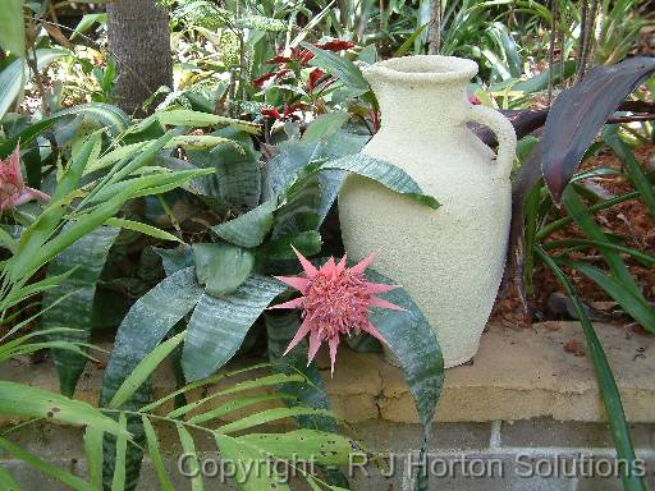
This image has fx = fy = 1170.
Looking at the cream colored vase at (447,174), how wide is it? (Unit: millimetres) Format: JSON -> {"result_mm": 221}
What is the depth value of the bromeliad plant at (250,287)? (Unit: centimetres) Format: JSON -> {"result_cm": 151.3}
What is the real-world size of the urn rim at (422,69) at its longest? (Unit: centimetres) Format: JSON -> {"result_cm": 15.3}
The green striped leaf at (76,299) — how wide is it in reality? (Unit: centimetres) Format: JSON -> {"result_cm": 6.5}
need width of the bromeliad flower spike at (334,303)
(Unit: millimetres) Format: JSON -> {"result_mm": 151}
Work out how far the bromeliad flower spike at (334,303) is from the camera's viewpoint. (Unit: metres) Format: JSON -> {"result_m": 1.340}
